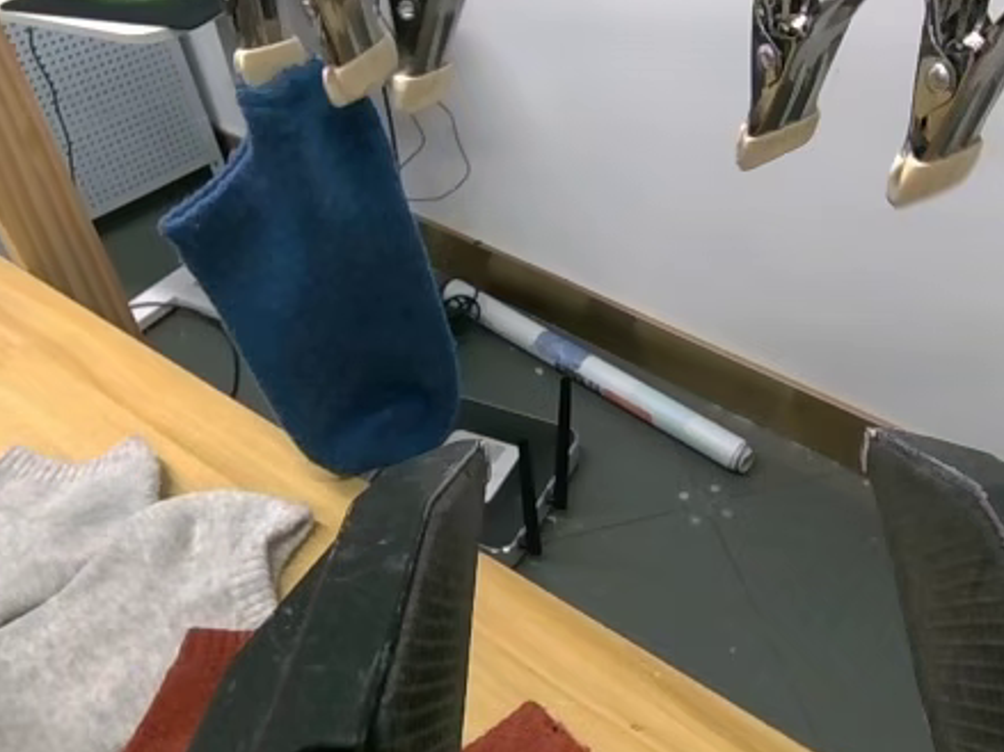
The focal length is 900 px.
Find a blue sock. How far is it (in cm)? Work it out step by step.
Location: (305, 248)
Endpoints: (220, 313), (416, 237)
Size in pixels = √((416 − 220)² + (313 − 237)²) = 210 px
Physical size ≈ 7.7 cm
Depth = focal length × physical size ÷ size in pixels = 900 × 7.7 ÷ 210 = 33.0 cm
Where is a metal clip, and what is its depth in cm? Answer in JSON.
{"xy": [970, 53], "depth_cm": 19.7}
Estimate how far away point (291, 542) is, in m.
0.345
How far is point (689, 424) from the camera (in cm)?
116.2
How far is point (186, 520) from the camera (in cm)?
34.9
